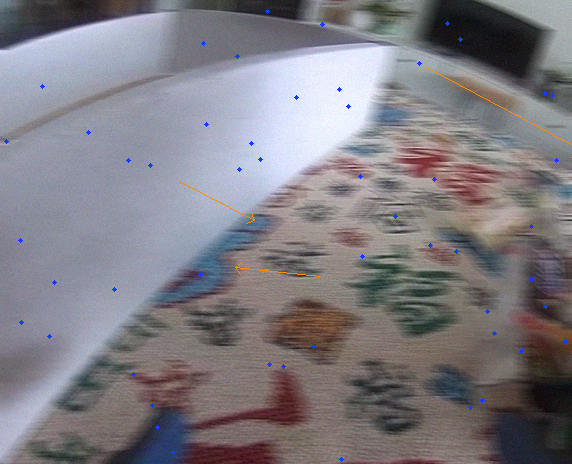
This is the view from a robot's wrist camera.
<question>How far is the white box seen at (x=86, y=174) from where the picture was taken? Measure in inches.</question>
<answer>4.4</answer>
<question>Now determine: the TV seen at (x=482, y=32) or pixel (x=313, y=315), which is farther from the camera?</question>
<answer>TV seen at (x=482, y=32)</answer>
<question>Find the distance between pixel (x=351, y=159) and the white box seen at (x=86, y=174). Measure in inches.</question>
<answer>10.2</answer>
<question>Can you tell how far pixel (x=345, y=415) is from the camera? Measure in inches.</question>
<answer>5.6</answer>
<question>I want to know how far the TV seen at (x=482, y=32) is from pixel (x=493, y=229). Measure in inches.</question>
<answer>110.3</answer>
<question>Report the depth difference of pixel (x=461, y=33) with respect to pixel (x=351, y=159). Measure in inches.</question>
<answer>78.8</answer>
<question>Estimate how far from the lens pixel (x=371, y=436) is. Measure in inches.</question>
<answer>5.3</answer>
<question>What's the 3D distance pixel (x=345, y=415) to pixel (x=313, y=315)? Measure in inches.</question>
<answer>2.2</answer>
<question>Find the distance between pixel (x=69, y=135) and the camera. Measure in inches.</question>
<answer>3.9</answer>
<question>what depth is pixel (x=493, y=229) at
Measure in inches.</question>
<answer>10.0</answer>
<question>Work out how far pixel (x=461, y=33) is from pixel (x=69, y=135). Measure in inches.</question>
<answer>118.0</answer>
